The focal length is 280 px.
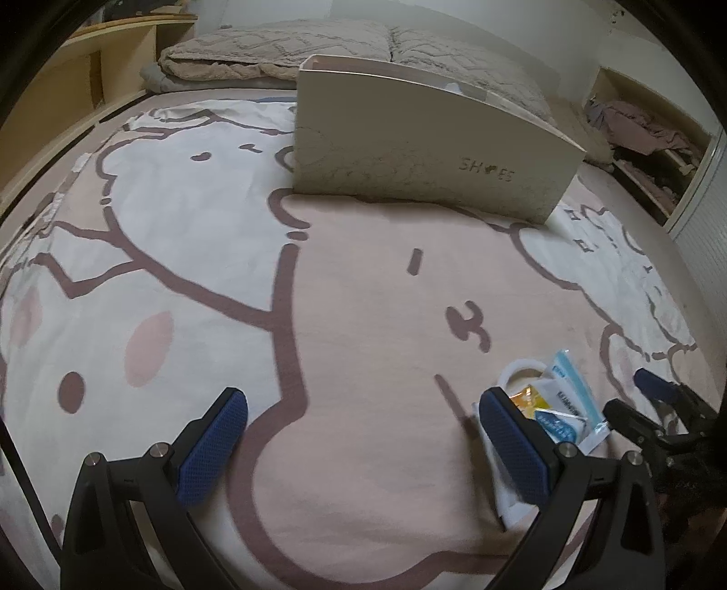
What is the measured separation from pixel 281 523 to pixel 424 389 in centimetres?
9.0

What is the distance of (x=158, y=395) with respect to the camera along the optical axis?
10.1 centimetres

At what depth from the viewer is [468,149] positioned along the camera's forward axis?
0.205m

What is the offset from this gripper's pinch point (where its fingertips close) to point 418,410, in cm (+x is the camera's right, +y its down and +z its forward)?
(2.7, 1.1, -0.8)

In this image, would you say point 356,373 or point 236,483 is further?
point 356,373

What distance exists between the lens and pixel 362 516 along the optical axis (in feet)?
0.287

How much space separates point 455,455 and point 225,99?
28.72 inches

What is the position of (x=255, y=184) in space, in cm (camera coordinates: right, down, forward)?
(-9.6, -11.5, 22.3)

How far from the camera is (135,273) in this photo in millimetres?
139

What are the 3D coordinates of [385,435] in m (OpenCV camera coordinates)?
(0.011, 0.054, 0.113)

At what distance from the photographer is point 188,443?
2.67 inches

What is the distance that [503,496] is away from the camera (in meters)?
0.093

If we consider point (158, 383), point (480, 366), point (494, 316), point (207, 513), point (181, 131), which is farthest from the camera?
point (181, 131)

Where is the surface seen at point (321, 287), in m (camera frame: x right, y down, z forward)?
(-0.023, -0.013, 0.158)

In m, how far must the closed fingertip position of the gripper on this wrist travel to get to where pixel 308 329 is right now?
0.038

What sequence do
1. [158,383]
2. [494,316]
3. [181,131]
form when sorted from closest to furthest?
[158,383] → [494,316] → [181,131]

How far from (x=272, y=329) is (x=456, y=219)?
189 mm

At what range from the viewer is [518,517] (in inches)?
3.18

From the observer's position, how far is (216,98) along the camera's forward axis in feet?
1.457

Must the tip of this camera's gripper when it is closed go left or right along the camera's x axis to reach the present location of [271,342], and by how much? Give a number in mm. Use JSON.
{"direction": "left", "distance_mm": 43}

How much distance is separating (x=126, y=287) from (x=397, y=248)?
0.616ft

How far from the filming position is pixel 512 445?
0.076 meters

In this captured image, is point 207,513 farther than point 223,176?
No

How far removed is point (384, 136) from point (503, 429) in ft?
0.709

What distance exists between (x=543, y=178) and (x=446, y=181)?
0.118 metres

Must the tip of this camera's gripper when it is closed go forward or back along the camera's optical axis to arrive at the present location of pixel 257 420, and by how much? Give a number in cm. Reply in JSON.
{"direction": "back", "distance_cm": 2.4}

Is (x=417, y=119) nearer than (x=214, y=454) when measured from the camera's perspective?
No
